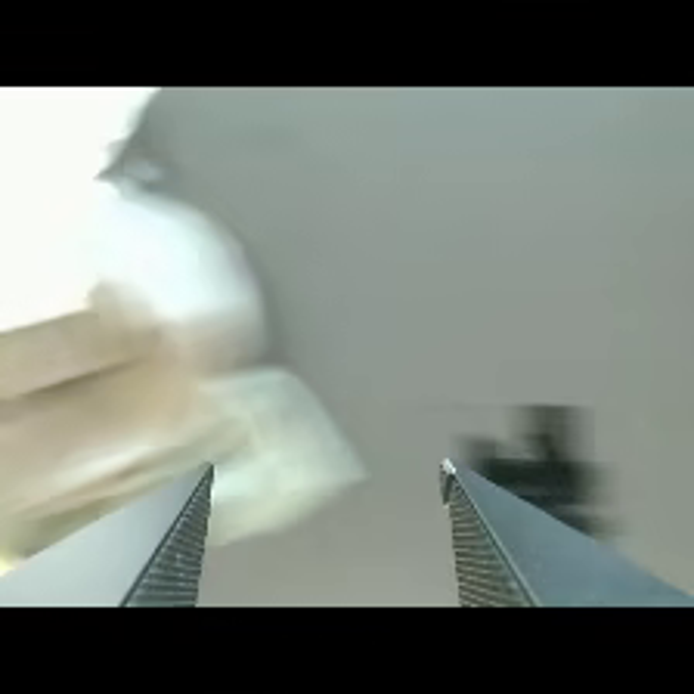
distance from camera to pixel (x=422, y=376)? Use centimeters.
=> Pixel (x=422, y=376) sits about 45.4 centimeters away.
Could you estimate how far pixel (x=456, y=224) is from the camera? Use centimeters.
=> Depth: 45.5 centimeters.
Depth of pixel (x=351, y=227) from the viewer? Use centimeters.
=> The depth is 47.8 centimeters.
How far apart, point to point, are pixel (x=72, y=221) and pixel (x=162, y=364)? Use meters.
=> It comes to 0.106 meters.
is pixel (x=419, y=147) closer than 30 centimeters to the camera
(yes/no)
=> no
